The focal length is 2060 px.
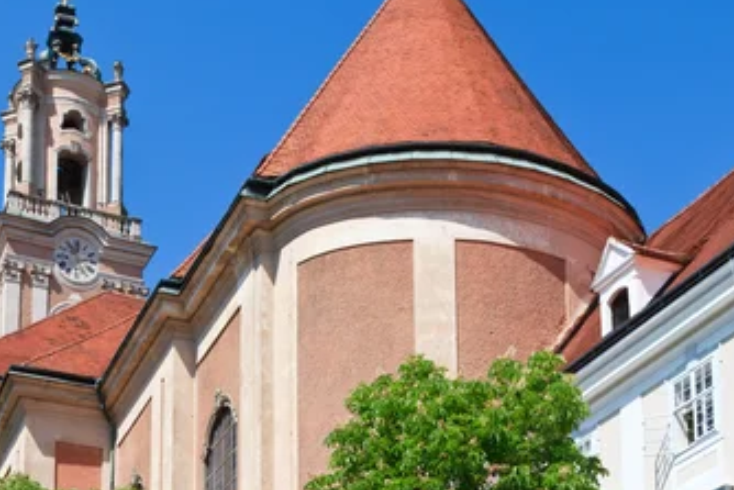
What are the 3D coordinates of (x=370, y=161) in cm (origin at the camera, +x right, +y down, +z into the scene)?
(6, -145, 3600)

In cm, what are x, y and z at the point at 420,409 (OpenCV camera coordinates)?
(62, 191, 2394)

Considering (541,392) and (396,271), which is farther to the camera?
(396,271)

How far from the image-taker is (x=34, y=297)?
74725 mm

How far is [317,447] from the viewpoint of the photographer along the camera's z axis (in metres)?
35.4

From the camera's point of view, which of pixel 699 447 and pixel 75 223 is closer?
pixel 699 447

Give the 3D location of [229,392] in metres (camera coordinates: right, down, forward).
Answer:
(-2.62, 2.80, 39.20)

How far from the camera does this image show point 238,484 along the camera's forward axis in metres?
37.9

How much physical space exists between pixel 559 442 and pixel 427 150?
42.7 feet

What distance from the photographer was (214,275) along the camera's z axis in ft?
130

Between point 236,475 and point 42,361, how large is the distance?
487 inches

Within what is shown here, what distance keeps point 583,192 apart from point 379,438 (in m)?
14.0

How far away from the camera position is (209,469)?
40417 millimetres

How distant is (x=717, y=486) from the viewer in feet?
85.7

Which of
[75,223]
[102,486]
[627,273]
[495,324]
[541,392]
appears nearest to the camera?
[541,392]

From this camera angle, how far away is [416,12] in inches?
1616

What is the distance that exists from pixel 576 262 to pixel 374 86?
17.7 ft

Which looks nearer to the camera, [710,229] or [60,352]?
[710,229]

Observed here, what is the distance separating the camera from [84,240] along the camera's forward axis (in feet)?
251

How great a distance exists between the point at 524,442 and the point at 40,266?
53.9 meters

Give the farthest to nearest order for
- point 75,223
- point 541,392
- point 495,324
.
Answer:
point 75,223 → point 495,324 → point 541,392

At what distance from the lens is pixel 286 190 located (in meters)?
36.7

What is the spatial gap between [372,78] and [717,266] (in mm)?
13726
